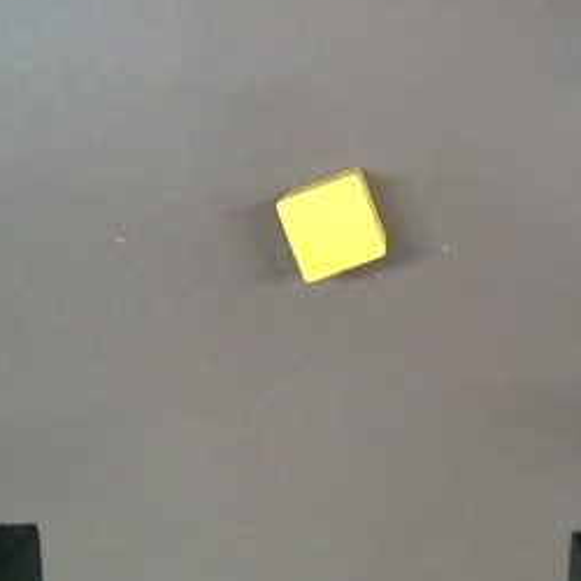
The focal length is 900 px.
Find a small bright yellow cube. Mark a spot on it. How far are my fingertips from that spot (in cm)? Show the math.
Where the fingertips would meet: at (313, 554), depth: about 16.4 cm
Small bright yellow cube: at (333, 228), depth: about 49.6 cm
Forward = object depth - fingertip depth = 49.6 - 16.4 = 33.2 cm
Right of the fingertips: about -1.1 cm
Down from the fingertips: about -5.9 cm
Total distance = sqrt(forward^2 + right^2 + down^2) = sqrt(33.2^2 + (-1.1)^2 + (-5.9)^2) = 33.7 cm
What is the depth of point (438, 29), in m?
0.530
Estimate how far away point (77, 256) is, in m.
0.555
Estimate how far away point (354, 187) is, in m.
0.493
